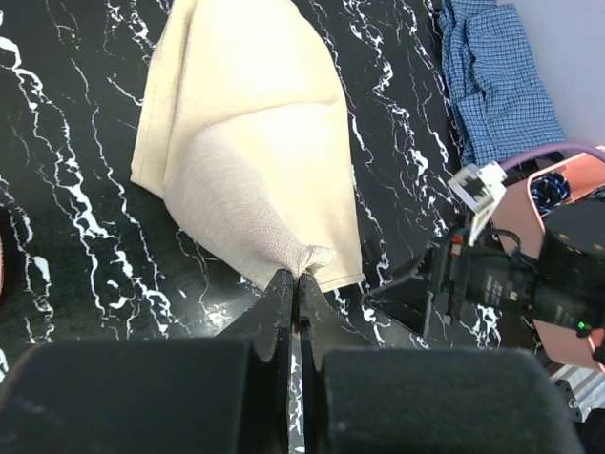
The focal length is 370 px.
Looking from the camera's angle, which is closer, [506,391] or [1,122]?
[506,391]

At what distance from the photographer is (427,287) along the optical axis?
13.93 inches

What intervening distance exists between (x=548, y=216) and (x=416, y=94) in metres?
0.354

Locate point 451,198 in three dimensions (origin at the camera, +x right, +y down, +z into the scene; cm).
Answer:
(23.0, -4.3, 57.2)

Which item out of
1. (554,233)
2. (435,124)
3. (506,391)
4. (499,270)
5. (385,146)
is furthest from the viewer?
(435,124)

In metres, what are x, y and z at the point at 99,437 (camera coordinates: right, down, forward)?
(-0.016, 0.017, 0.029)

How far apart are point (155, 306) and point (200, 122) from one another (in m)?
0.209

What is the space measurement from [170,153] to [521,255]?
375mm

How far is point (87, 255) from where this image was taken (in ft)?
1.220

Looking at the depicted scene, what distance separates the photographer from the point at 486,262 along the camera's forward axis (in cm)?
35.5

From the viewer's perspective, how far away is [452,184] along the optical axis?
35.6cm

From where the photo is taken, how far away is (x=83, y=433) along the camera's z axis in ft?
0.095

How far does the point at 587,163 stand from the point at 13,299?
0.795 metres

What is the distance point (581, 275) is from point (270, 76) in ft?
1.260

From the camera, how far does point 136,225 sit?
1.295ft

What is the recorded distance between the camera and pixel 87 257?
0.371 meters

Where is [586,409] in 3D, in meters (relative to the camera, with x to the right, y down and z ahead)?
(0.024, 0.015, 0.031)

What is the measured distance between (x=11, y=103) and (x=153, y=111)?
13.2cm

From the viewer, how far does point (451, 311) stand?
1.198ft

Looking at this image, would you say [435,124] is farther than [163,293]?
Yes

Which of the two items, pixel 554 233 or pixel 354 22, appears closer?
pixel 554 233

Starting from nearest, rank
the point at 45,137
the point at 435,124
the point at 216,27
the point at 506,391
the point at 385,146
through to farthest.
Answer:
the point at 506,391 < the point at 45,137 < the point at 216,27 < the point at 385,146 < the point at 435,124

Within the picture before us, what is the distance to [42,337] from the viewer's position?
34.5 centimetres
